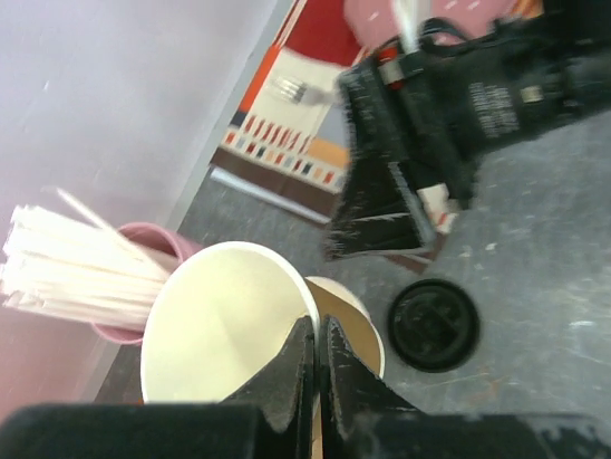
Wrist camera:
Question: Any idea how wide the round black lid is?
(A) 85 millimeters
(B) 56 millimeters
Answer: A

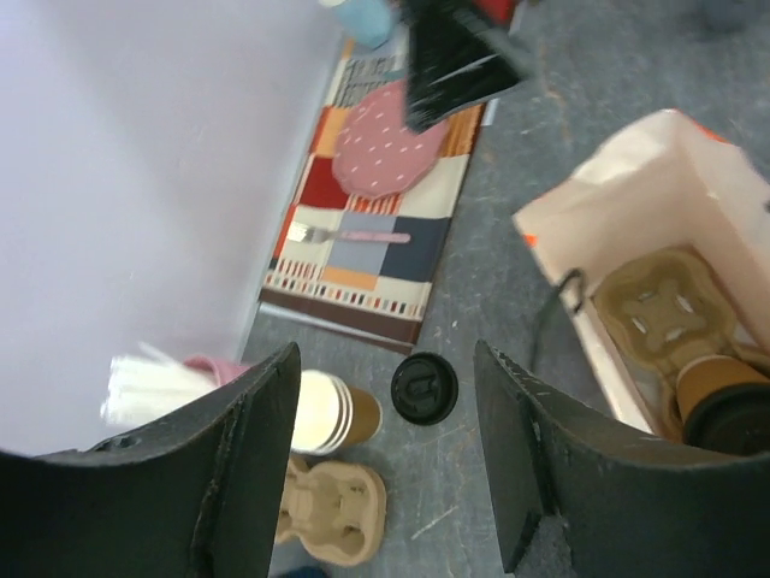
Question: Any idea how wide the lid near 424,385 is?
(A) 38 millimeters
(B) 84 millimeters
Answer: B

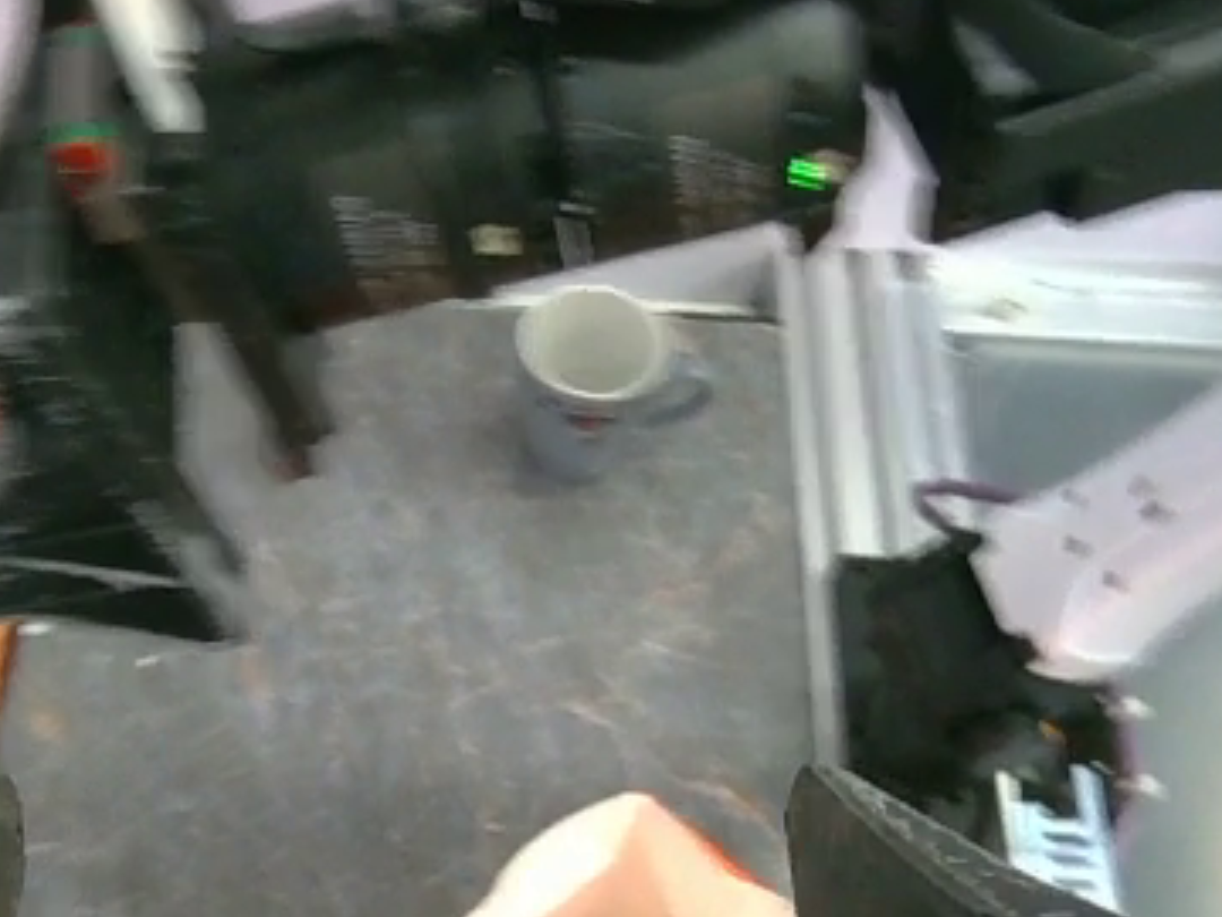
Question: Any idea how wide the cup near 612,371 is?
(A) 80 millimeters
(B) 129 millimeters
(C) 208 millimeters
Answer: A

